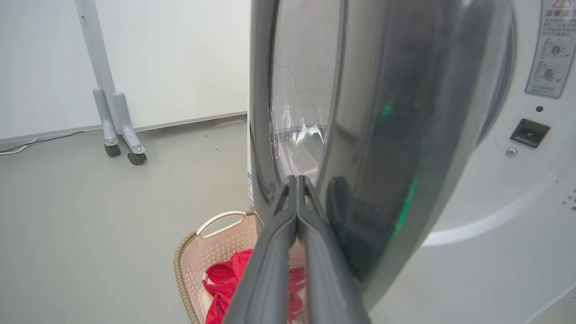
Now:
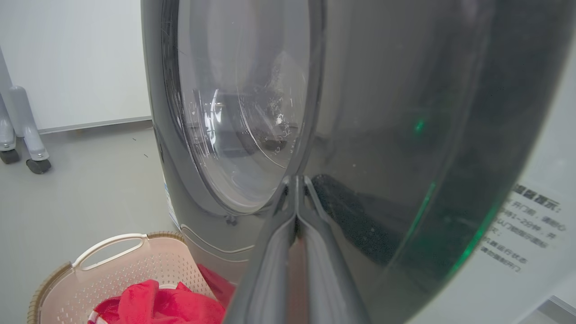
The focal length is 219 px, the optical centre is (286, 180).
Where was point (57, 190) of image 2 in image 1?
[155, 178]
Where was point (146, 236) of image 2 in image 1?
[245, 213]
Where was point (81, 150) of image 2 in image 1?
[166, 146]
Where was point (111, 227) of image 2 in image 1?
[202, 209]
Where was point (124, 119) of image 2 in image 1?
[199, 118]
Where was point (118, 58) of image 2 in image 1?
[195, 64]
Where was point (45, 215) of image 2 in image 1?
[149, 198]
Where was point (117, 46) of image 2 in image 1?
[195, 53]
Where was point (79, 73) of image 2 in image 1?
[166, 79]
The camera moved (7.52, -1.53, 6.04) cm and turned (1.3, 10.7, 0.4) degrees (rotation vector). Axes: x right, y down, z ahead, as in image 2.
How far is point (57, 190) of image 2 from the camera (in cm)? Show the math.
Same point in image 1: (155, 178)
Lens distortion: too large to triangulate
Depth by eye: about 64.5 cm
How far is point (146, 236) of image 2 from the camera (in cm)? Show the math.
Same point in image 1: (245, 213)
Lens distortion: small
Without the rotation = (245, 213) rotated by (-1.3, -10.7, -0.4) degrees = (201, 221)
Shift in x = 201 - 146 = 55 px
Pixels from centre = 201 - 286 = -85 px
Depth = (focal length * move right - pixels from centre * move ahead) / shift = (219 * 7.52 - (-85) * 6.04) / 55 = (1646.88 - (-513.4)) / 55 = 2160.28 / 55 = 39.3 cm
